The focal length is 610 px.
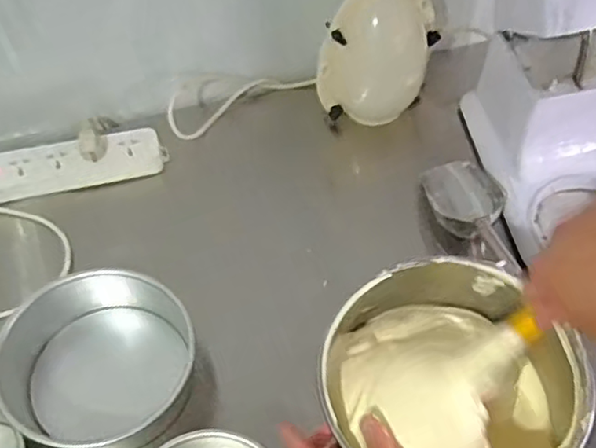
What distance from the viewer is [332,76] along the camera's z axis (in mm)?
878

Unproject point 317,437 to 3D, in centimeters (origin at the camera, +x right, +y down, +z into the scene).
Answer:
(1.9, 18.6, 50.9)

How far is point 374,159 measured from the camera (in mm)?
1022

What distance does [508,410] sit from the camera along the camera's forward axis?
56.0 cm

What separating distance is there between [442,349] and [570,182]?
437 mm

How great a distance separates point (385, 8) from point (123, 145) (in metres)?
0.394

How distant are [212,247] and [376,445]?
1.564ft

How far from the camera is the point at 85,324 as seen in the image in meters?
0.718

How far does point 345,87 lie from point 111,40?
315 mm

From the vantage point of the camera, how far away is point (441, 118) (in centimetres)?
98.2

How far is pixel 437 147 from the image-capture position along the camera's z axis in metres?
0.991

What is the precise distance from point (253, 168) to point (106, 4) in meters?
0.274

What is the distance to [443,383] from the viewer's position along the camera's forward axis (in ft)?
1.529

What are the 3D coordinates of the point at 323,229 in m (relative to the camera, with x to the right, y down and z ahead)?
(0.041, 0.014, 0.885)

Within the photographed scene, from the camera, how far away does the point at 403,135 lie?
100.7 centimetres

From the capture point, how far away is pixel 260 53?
923 millimetres

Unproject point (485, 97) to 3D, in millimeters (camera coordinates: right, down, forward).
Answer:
(270, -172, 891)

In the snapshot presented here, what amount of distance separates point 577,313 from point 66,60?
2.463 ft
